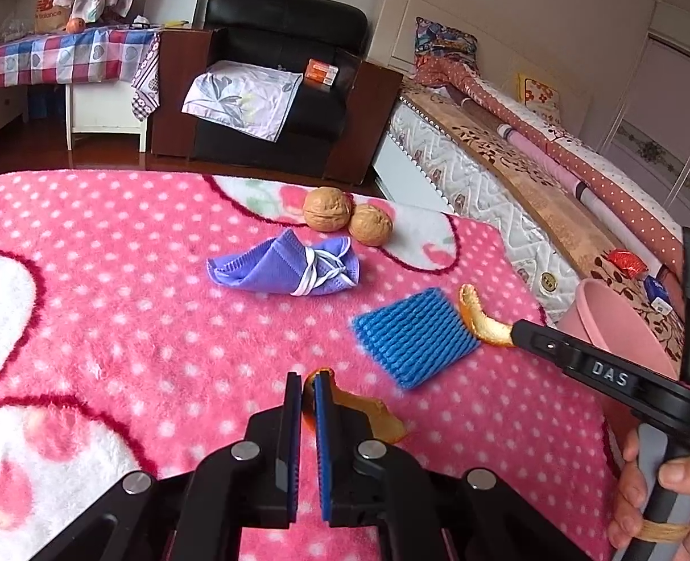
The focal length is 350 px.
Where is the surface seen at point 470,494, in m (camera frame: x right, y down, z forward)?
(0.028, 0.045, 0.062)

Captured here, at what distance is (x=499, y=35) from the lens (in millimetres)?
1606

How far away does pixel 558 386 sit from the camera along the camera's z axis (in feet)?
0.81

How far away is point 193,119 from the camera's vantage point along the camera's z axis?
1152mm

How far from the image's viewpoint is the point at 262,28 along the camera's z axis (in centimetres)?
135.8

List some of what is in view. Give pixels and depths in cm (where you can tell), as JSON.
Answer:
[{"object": "black armchair", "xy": [319, 110], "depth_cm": 123.5}, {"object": "folded purple mask", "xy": [284, 268], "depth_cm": 20.3}, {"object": "orange peel", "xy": [377, 416]}, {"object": "bed", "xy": [511, 160], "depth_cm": 84.9}, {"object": "pink dotted blanket", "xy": [113, 262], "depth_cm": 18.7}, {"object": "net", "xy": [417, 336]}]

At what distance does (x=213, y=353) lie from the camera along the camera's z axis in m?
0.17

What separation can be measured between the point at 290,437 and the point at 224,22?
1.86 m

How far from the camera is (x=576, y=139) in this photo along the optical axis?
2.853ft

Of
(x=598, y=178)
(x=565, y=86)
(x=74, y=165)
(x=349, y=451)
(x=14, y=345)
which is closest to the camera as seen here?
(x=349, y=451)

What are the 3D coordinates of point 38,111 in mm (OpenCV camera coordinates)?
(-1657, -985, 1210)

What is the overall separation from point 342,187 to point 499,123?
2.342ft

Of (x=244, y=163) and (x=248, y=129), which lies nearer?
(x=248, y=129)

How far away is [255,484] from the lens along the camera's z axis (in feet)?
0.22

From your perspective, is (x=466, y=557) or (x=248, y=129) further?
(x=248, y=129)

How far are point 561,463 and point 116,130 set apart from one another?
1635 mm

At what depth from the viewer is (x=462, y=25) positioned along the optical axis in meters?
1.54

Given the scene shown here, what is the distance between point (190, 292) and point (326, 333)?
0.09 metres
